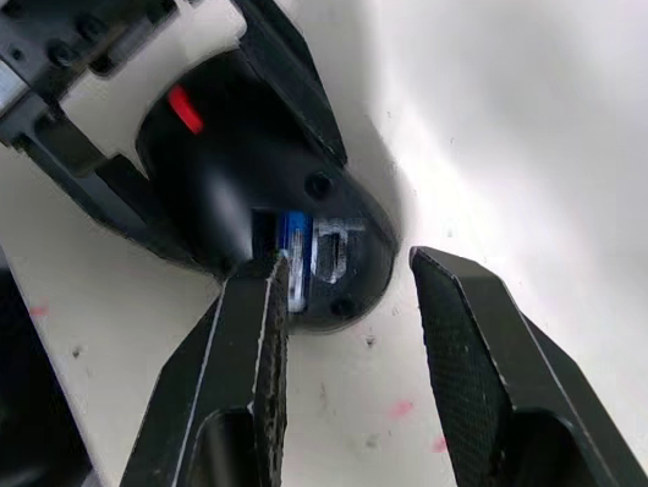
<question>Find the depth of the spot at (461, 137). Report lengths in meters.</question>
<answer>Depth: 0.166 meters.</answer>
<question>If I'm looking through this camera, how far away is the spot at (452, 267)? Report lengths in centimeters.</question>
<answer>The depth is 8.3 centimeters.</answer>
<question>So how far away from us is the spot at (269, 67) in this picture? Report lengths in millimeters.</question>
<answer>I'd estimate 138 millimeters.</answer>
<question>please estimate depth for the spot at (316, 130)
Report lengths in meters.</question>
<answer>The spot at (316, 130) sits about 0.146 meters away.</answer>
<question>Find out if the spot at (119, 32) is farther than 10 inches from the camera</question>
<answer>No.</answer>
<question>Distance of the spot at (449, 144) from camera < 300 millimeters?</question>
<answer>Yes.</answer>
